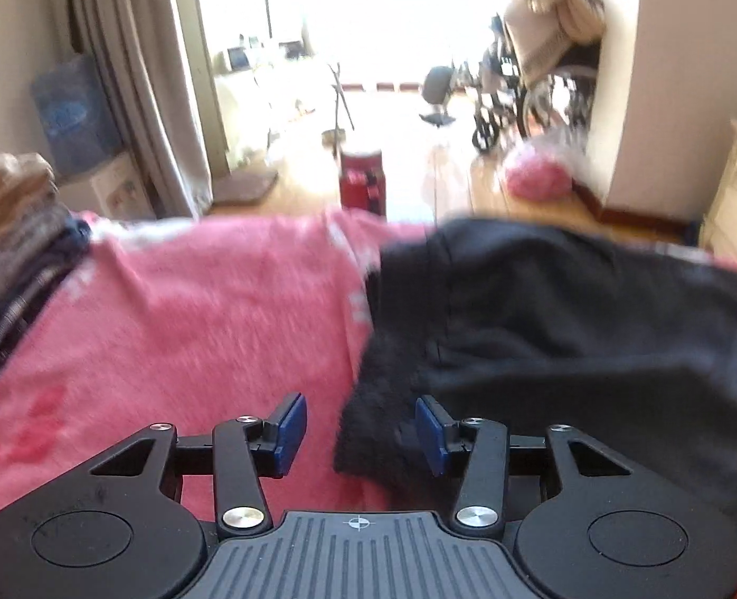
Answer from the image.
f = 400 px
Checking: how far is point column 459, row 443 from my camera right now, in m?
0.098 m

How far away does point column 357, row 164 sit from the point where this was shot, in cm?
57.9 cm

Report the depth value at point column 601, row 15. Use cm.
90.1 cm

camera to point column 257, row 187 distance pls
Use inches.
57.1 in

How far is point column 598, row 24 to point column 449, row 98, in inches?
31.9 in

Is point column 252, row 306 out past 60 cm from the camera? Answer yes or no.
no

